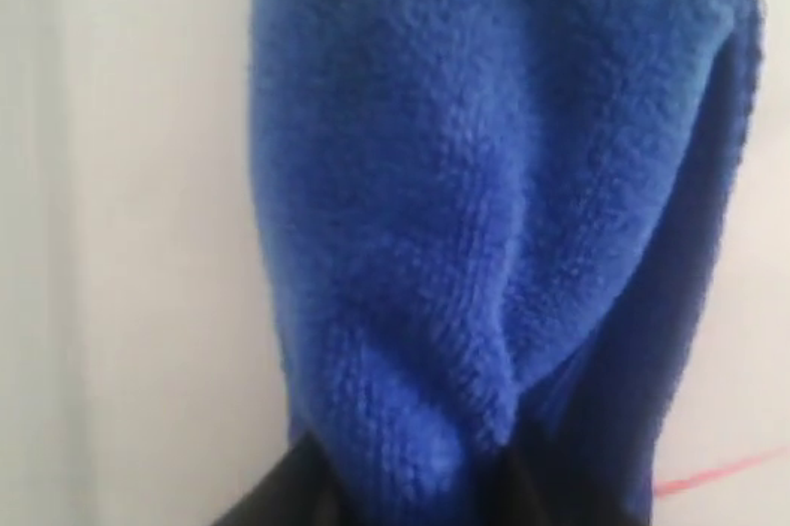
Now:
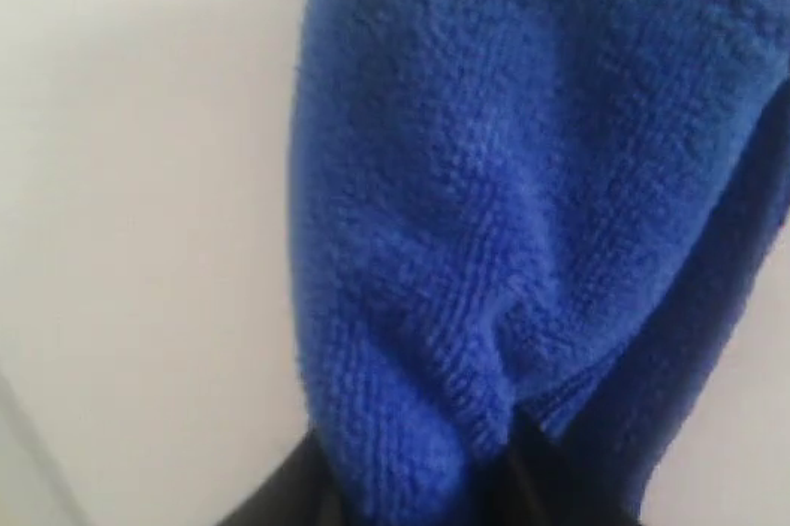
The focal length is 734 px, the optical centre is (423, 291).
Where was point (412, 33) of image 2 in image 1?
moved
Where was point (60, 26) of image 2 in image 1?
out of view
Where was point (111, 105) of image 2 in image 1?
out of view
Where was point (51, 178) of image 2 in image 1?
out of view
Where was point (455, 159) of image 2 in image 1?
moved
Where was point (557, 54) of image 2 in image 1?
moved
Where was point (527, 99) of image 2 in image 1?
moved
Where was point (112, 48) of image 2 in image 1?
out of view
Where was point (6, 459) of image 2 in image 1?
out of view
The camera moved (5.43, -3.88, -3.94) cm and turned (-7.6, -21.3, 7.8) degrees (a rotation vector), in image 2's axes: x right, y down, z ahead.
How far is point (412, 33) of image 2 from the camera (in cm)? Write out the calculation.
Same point in image 1: it moved, so can't triangulate
Depth ≈ 9.3 cm
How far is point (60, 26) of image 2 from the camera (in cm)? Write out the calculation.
Same point in image 1: out of view, so can't triangulate
Depth ≈ 14.0 cm
